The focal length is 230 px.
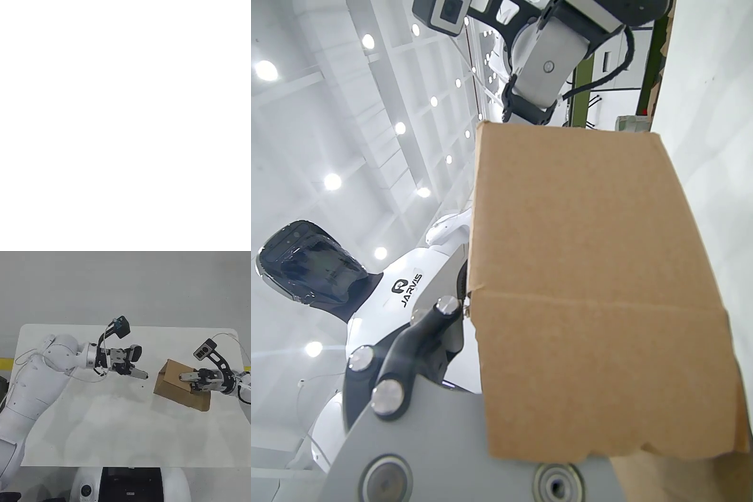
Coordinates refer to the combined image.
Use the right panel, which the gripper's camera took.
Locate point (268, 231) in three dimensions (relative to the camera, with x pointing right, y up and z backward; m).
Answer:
(-3.552, 0.288, -2.992)

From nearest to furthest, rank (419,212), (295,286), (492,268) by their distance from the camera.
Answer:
(492,268), (295,286), (419,212)

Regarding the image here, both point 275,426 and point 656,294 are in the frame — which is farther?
point 275,426

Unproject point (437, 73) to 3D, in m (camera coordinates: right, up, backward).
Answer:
(-1.585, 4.408, -5.172)

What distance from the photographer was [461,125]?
624.8 centimetres

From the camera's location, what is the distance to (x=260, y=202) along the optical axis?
285.9 cm

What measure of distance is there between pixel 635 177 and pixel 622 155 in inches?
0.47

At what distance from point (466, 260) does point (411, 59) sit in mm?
6313

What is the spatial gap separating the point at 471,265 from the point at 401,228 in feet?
17.57

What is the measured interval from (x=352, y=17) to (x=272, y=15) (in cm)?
130.4

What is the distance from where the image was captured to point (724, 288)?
305mm

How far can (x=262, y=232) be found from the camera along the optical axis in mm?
2934

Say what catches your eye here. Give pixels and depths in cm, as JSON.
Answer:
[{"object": "carton", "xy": [595, 295], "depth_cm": 6.4}]

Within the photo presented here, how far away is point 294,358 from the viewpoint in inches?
128.81

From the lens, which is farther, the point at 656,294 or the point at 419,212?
the point at 419,212

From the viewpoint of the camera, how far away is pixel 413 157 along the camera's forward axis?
16.694ft

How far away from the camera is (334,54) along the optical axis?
10.413ft

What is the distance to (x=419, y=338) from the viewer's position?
2.81 inches
